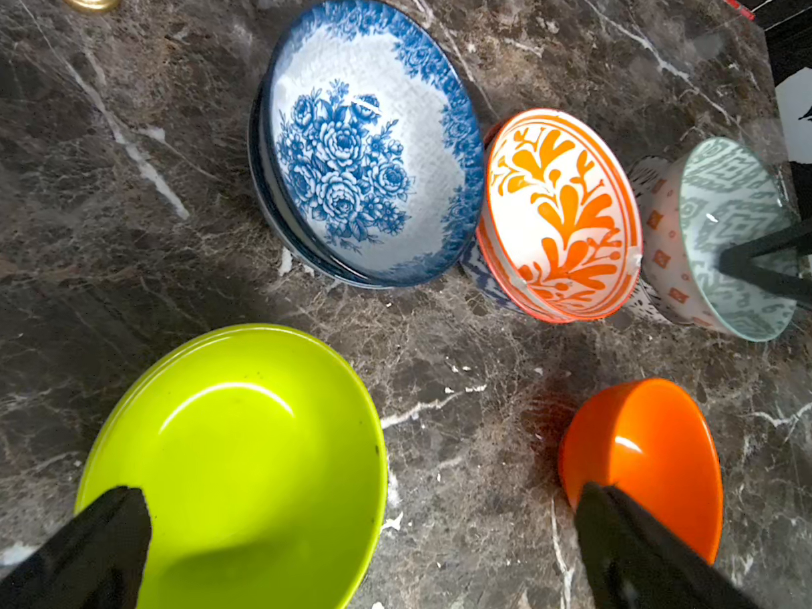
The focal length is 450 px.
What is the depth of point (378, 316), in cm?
26.1
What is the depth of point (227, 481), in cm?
19.9
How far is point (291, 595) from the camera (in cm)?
17.8
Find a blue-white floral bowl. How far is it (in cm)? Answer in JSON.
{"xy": [370, 129], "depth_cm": 24.1}
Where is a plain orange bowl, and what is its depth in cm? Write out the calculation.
Pixel: (638, 443)
Edges: (570, 425), (722, 484)
Span in the image = sqrt((722 - 570)^2 + (484 - 425)^2) = 163 px
Physical span: about 10.8 cm
Depth = focal length * physical span / span in the image = 450 * 10.8 / 163 = 29.8 cm
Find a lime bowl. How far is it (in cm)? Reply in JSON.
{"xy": [242, 433], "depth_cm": 20.4}
